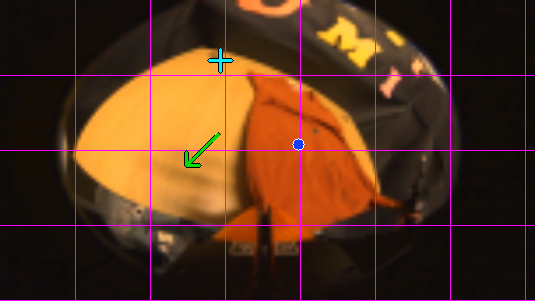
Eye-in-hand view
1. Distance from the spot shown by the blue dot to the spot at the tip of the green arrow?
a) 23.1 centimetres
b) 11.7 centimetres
a
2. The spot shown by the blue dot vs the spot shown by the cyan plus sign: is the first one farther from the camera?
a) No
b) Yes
a
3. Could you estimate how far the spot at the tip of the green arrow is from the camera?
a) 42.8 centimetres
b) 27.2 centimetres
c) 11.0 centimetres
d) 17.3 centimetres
d
